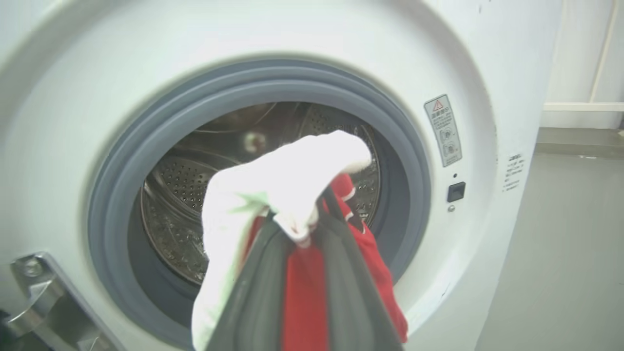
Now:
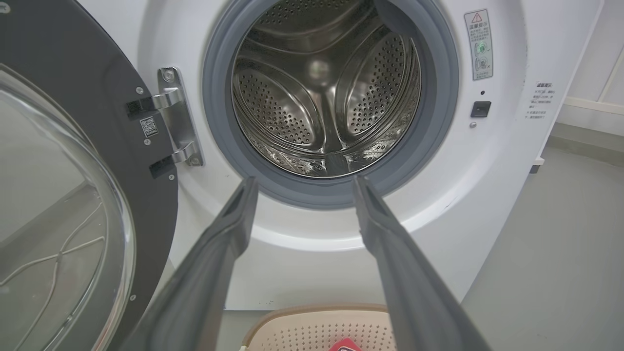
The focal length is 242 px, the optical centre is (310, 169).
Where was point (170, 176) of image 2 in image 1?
out of view
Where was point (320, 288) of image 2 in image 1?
out of view
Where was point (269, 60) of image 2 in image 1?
[193, 144]
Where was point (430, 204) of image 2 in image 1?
[423, 295]
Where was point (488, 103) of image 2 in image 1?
[463, 184]
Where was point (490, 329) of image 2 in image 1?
out of view
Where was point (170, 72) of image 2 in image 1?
[33, 263]
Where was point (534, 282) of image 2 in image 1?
[521, 306]
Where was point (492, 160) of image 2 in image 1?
[479, 239]
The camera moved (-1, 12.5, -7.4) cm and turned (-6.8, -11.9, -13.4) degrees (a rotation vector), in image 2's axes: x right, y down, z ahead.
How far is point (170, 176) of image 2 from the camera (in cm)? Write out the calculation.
In image 1: out of view, so can't triangulate
Estimated depth ≈ 31.3 cm
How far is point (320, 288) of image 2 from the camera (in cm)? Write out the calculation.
In image 1: out of view, so can't triangulate
Estimated depth ≈ 50.1 cm
